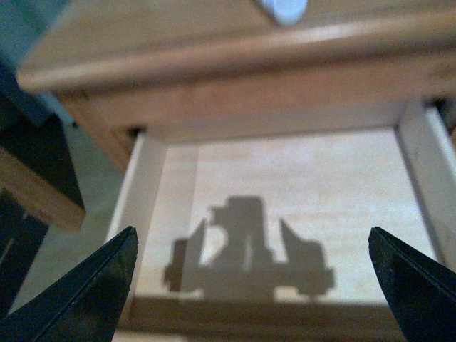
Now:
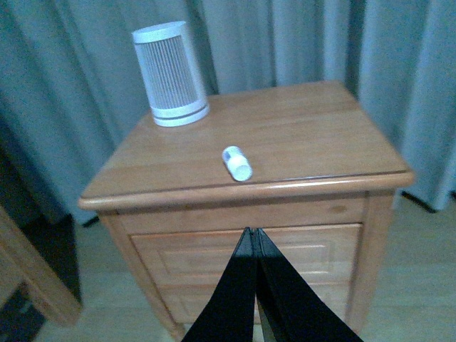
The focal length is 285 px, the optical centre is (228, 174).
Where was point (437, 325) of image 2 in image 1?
out of view
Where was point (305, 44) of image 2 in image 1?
out of view
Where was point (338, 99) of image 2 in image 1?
out of view
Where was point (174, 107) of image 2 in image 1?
out of view
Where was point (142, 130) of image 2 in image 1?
out of view
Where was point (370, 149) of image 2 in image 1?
out of view
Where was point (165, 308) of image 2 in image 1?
hidden
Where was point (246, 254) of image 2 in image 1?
on the gripper
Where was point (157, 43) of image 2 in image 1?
out of view
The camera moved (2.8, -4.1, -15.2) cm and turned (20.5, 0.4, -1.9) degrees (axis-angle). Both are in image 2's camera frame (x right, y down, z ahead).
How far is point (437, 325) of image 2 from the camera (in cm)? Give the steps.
Match in image 1: out of view, so can't triangulate
Estimated depth ~ 66.5 cm
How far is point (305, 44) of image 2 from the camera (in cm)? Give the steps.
Match in image 1: out of view, so can't triangulate
Estimated depth ~ 71.2 cm
